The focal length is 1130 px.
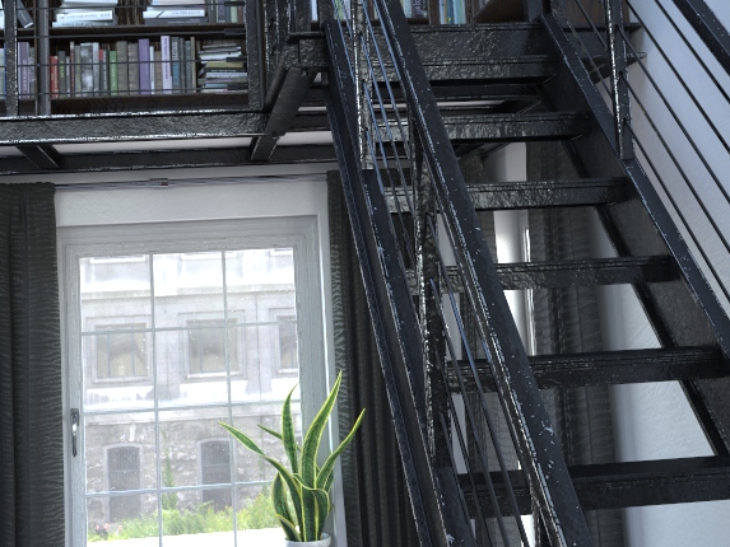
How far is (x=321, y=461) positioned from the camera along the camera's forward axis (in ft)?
16.6

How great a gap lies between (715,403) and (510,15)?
179 centimetres

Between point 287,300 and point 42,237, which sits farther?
point 287,300

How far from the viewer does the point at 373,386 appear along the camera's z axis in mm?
4832

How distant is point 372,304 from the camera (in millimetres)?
2311

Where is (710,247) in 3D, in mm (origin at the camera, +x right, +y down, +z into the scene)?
(816, -65, 2724)

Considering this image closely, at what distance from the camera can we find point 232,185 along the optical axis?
4.90 meters

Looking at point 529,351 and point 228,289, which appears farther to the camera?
point 228,289

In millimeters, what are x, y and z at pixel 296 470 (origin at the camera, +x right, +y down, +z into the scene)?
(-297, 834, 4937)

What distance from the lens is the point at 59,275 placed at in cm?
490

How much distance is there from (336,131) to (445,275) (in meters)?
1.13

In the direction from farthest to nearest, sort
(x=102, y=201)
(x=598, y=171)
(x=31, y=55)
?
(x=102, y=201) > (x=31, y=55) > (x=598, y=171)

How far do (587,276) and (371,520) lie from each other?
110 inches

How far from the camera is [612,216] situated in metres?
2.54

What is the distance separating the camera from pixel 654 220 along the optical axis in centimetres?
228

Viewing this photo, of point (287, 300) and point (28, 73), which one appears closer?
point (28, 73)

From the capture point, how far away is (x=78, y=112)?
4798 millimetres

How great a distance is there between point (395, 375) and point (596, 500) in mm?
457

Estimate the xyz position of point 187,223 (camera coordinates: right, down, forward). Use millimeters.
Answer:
(-787, -222, 4993)

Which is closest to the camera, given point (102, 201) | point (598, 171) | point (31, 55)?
point (598, 171)

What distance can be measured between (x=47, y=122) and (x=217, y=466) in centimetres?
182

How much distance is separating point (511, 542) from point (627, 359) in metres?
2.50

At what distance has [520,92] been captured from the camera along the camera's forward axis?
3.59 meters
